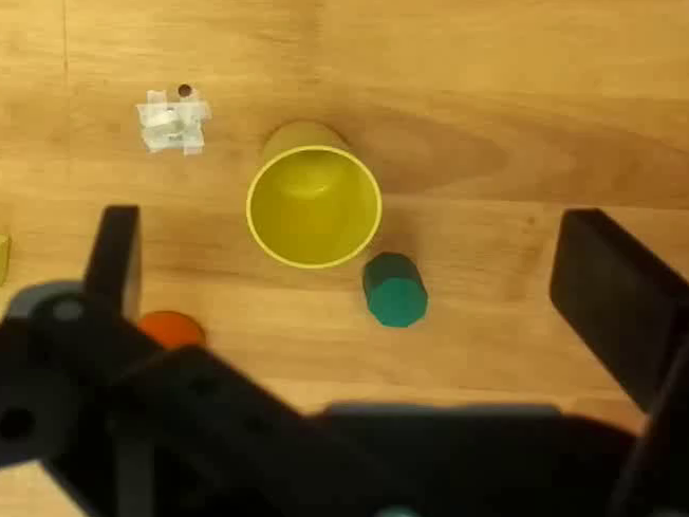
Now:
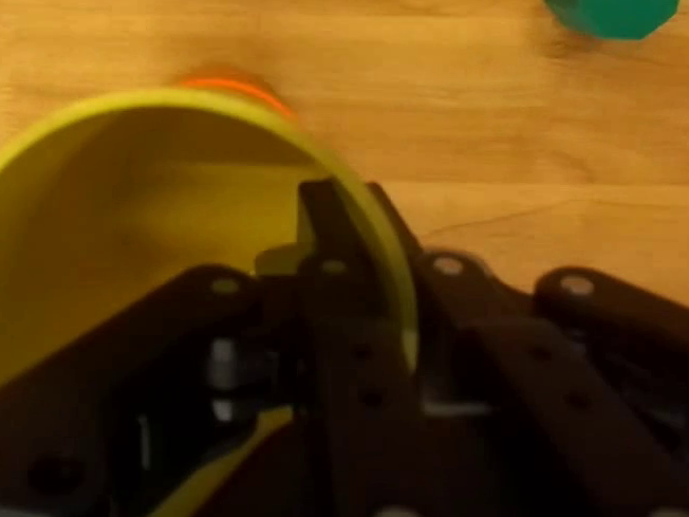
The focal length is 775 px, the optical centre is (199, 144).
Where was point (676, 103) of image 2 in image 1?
[445, 343]
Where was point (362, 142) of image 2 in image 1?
[256, 355]
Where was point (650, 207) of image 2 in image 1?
[432, 400]
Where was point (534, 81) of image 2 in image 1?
[359, 327]
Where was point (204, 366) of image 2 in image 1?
on the gripper
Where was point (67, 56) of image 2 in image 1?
hidden
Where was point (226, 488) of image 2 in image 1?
on the gripper
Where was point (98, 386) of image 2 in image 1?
on the gripper
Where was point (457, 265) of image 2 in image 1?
on the gripper
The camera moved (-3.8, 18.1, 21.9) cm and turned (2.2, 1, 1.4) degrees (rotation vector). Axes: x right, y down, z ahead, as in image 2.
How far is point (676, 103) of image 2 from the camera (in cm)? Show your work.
Match in image 1: (445, 343)
Lens distortion: small
With the camera's turn undone = (445, 343) rotated by (-2.2, -1, -1.4) degrees = (438, 368)
Parallax in y = 368 - 103 = 265 px
Pixels from centre = 368 - 144 = 224 px
Depth = (focal length · move down - pixels from centre · move ahead) / parallax = (775 · 18.1 - 224 · 21.9) / 265 = (14027.5 - 4905.6) / 265 = 9121.9 / 265 = 34.4 cm
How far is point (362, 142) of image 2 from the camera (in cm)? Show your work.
Match in image 1: (256, 355)
Lens distortion: small
With the camera's turn undone = (256, 355) rotated by (-2.2, -1, -1.4) degrees = (249, 386)
Parallax in y = 386 - 142 = 244 px
Pixels from centre = 386 - 144 = 242 px
Depth = (focal length · move down - pixels from centre · move ahead) / parallax = (775 · 18.1 - 242 · 21.9) / 244 = (14027.5 - 5299.8) / 244 = 8727.7 / 244 = 35.8 cm
